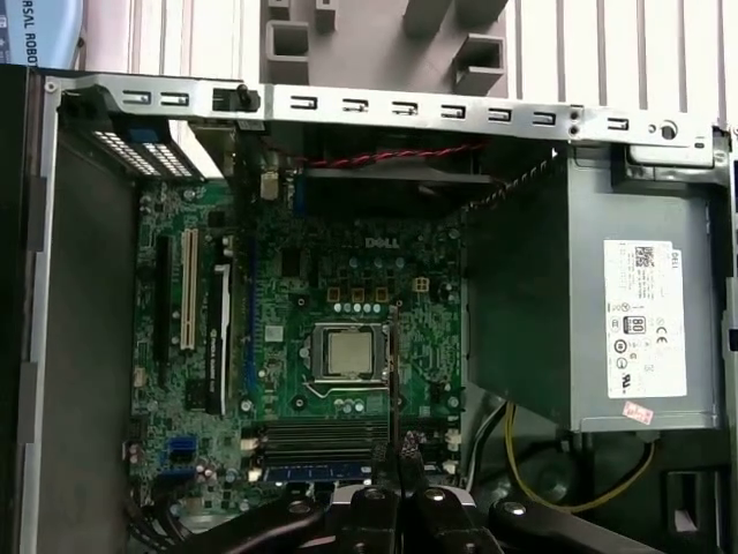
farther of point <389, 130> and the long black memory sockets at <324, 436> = The long black memory sockets at <324, 436>
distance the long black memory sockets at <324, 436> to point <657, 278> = 23.9 centimeters
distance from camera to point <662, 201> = 23.0 centimeters
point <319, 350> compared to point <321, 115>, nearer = Point <321, 115>
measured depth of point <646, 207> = 22.9 centimeters
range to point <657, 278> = 22.7 centimeters
